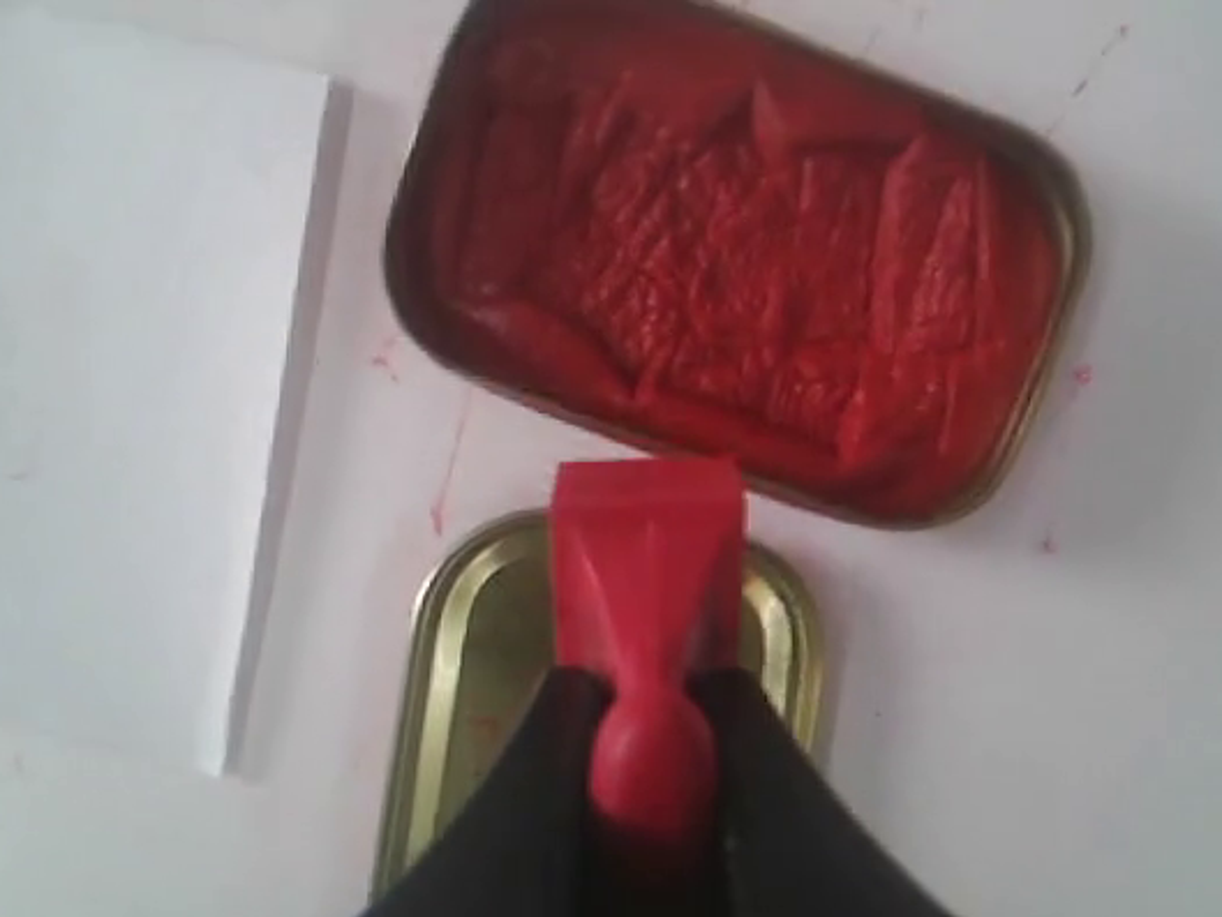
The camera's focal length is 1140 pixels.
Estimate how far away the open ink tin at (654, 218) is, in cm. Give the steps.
Real size ≈ 13.5 cm
Endpoints: (418, 132), (1047, 361)
Size in pixels = √((1047 − 418)² + (361 − 132)²) = 669 px
Distance from the camera = focal length × real size / size in pixels = 1140 × 13.5 / 669 = 23.0 cm
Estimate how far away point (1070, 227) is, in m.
0.232
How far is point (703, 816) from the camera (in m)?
0.099
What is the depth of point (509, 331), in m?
0.227
